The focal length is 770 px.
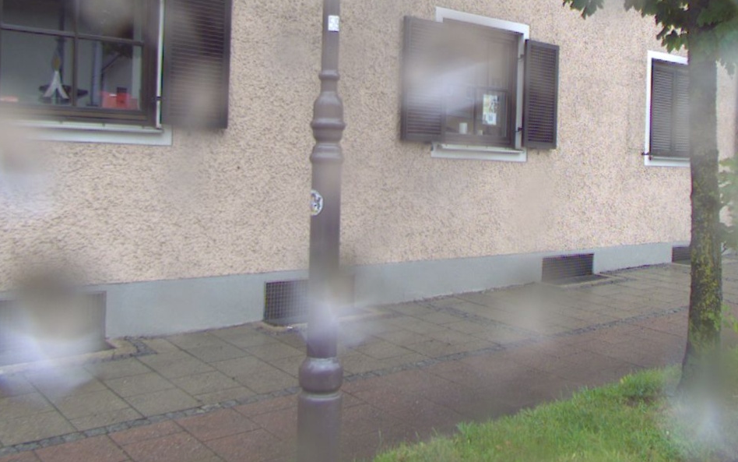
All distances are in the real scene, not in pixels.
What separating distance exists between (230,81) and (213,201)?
922mm

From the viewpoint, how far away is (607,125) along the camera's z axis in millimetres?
9264

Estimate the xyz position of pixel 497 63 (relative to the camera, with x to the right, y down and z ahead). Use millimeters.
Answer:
(1444, -1815, 8605)

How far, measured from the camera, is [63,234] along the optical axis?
17.9 ft

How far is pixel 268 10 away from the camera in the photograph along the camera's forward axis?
6.27m

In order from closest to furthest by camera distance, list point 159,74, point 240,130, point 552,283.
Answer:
point 159,74 → point 240,130 → point 552,283

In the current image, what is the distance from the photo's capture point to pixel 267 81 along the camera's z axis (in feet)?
20.8

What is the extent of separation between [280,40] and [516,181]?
3.22m

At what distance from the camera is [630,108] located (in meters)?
9.53

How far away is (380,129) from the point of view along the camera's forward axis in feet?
23.4

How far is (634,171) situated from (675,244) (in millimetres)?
1363

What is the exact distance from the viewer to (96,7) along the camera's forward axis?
8.50m

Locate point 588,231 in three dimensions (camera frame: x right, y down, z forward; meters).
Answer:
(2.62, 0.01, 9.21)

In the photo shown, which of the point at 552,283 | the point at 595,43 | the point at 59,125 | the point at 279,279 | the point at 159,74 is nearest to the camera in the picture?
the point at 59,125

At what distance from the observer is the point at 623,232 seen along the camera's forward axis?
966 cm

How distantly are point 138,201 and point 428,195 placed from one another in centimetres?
293

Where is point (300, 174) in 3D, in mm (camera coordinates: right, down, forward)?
(-589, -465, 6640)

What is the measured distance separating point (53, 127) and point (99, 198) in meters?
0.58

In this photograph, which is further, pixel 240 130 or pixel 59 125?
pixel 240 130

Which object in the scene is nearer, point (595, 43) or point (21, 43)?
point (595, 43)

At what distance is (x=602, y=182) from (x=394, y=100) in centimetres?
340

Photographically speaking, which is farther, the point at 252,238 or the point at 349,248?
the point at 349,248

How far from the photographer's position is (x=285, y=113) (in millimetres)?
6457
